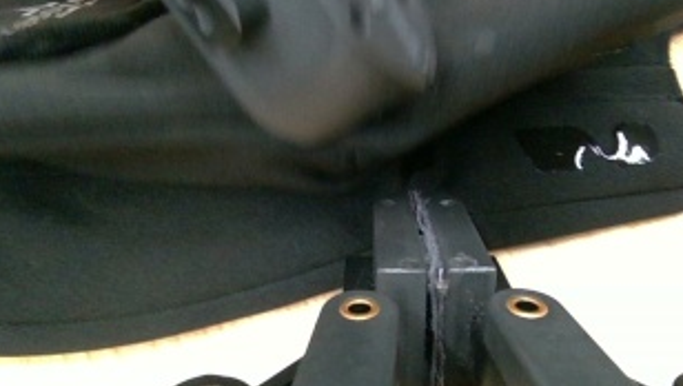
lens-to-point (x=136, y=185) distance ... 15 centimeters
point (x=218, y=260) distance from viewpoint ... 14 centimeters
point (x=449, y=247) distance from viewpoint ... 8 centimeters
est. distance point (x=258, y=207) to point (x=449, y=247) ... 8 centimeters
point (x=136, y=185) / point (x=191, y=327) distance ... 5 centimeters
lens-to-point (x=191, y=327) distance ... 13 centimeters
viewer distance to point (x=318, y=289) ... 14 centimeters
